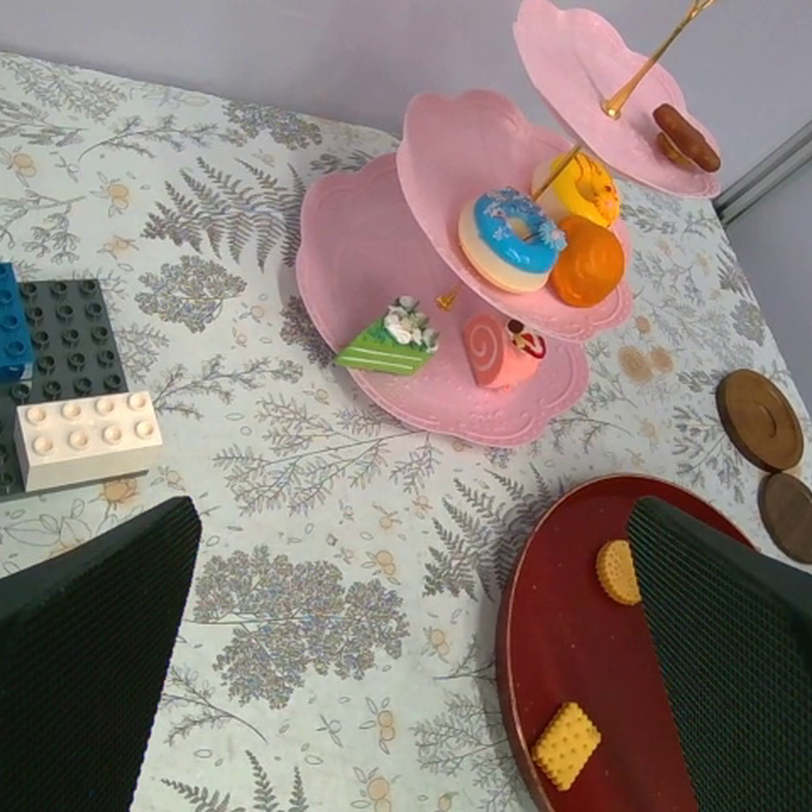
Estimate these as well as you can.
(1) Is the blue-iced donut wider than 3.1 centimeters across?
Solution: yes
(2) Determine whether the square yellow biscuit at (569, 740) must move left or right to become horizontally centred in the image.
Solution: left
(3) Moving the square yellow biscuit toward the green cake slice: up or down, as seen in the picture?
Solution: up
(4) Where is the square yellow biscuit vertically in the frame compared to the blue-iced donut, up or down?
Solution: down
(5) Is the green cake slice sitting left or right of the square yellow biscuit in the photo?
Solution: left
